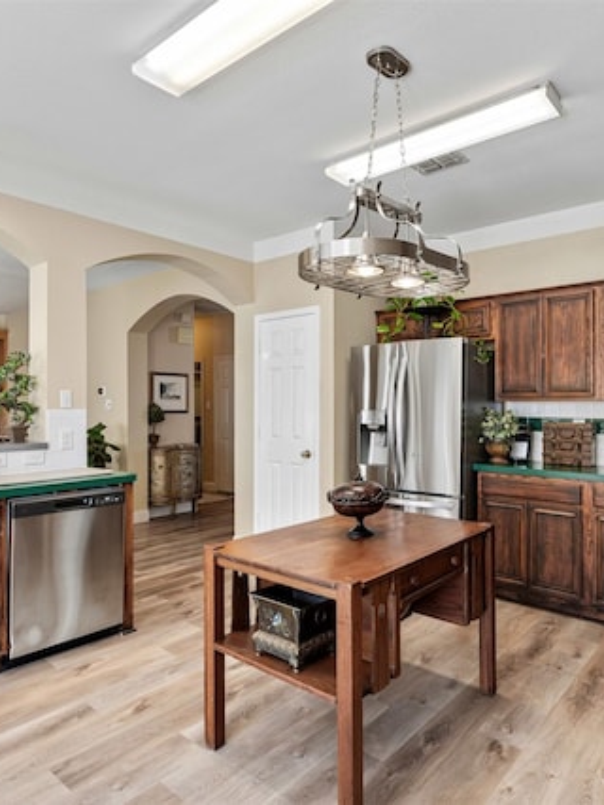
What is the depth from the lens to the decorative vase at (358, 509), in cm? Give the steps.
Opposite edges: (326, 498), (388, 498)
Physical span across the view ≈ 25.2 cm
Span in pixels = 388 - 326 = 62 px
Focal length ≈ 570 px
Depth = focal length × physical span / span in pixels = 570 × 25.2 / 62 = 231.7 cm
